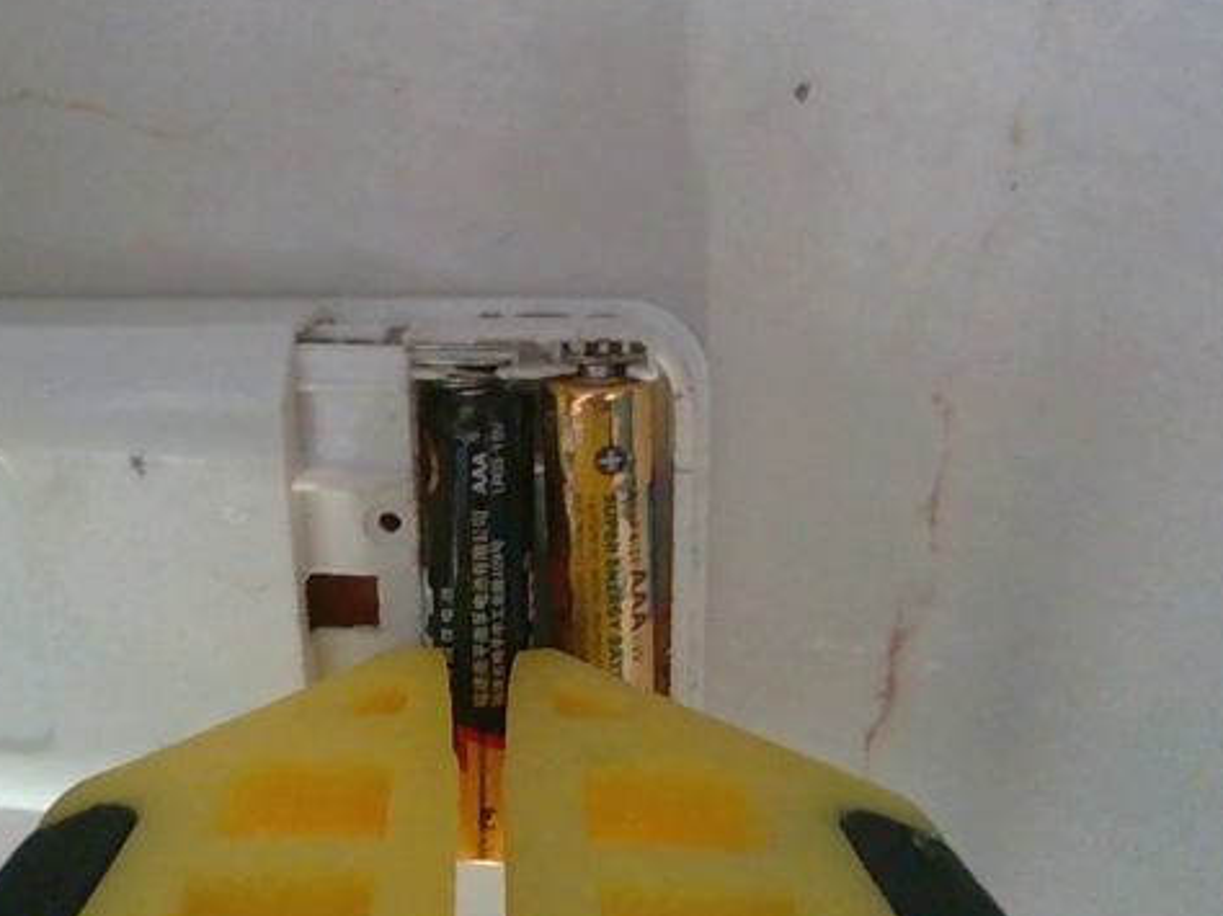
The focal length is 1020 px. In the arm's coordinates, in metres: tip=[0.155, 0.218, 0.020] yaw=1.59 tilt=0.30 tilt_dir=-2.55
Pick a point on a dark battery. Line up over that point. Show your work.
Dark battery: pixel (478, 491)
Where the gripper would land: (504, 637)
Gap right in the image: about -0.001 m
Gap up in the image: about 0.021 m
Image right, in the arm's axes = (cos(yaw), sin(yaw)) = (cos(1.59), sin(1.59)) = (-0.019, 1.000)
Image up, in the arm's axes = (-sin(yaw), cos(yaw)) = (-1.000, -0.019)
Move = gap right * image right + gap up * image up = -0.001 * (-0.019, 1.000) + 0.021 * (-1.000, -0.019) = (-0.021, -0.001) m
New position = tip + move = (0.155, 0.218) + (-0.021, -0.001) = (0.134, 0.217) m
Length of the move = sqrt((-0.021)^2 + (-0.001)^2) = 0.021 m
Already lined up (within 0.02 m)? 0.021 >= 0.02, so no
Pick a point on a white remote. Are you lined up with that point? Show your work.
White remote: pixel (39, 543)
Where the gripper would land: (504, 637)
Gap right in the image: about -0.041 m
Gap up in the image: about 0.015 m
Image right, in the arm's axes = (cos(yaw), sin(yaw)) = (cos(1.59), sin(1.59)) = (-0.019, 1.000)
Image up, in the arm's axes = (-sin(yaw), cos(yaw)) = (-1.000, -0.019)
Move = gap right * image right + gap up * image up = -0.041 * (-0.019, 1.000) + 0.015 * (-1.000, -0.019) = (-0.014, -0.041) m
New position = tip + move = (0.155, 0.218) + (-0.014, -0.041) = (0.141, 0.177) m
Length of the move = sqrt((-0.014)^2 + (-0.041)^2) = 0.043 m
Lined up (within 0.02 m)? 0.043 >= 0.02, so no
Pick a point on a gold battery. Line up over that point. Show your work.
Gold battery: pixel (607, 530)
Where the gripper would land: (504, 637)
Gap right in the image: about 0.010 m
Gap up in the image: about 0.018 m
Image right, in the arm's axes = (cos(yaw), sin(yaw)) = (cos(1.59), sin(1.59)) = (-0.019, 1.000)
Image up, in the arm's axes = (-sin(yaw), cos(yaw)) = (-1.000, -0.019)
Move = gap right * image right + gap up * image up = 0.010 * (-0.019, 1.000) + 0.018 * (-1.000, -0.019) = (-0.018, 0.010) m
New position = tip + move = (0.155, 0.218) + (-0.018, 0.010) = (0.137, 0.228) m
Length of the move = sqrt((-0.018)^2 + 0.010^2) = 0.021 m
Already lined up (within 0.02 m)? 0.021 >= 0.02, so no
